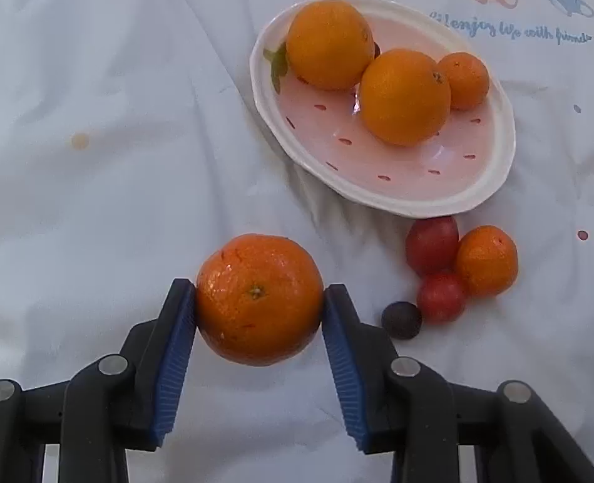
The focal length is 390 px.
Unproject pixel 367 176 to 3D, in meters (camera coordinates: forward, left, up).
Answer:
(0.235, -0.044, 0.040)

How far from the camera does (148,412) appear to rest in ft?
0.224

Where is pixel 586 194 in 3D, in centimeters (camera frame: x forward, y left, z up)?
(26.3, -25.2, 3.1)

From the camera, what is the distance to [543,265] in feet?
0.763

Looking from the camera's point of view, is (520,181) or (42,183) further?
(520,181)

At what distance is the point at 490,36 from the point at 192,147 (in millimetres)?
295

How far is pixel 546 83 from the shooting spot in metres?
0.289

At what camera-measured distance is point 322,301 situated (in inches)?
4.59

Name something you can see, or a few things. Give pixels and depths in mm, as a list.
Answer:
- pink plate [501, 160]: 233 mm
- white cloth [104, 145]: 189 mm
- mandarin [260, 299]: 107 mm

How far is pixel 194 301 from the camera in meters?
0.113

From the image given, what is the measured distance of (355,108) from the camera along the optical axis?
0.255 metres

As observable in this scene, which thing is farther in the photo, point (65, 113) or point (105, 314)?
point (65, 113)

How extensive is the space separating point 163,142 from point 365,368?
6.67 inches

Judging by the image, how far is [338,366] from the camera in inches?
3.82

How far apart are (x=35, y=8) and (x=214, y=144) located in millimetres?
197

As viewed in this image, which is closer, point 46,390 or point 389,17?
point 46,390

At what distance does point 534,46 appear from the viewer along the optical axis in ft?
0.997

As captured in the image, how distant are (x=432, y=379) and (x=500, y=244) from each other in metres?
0.156
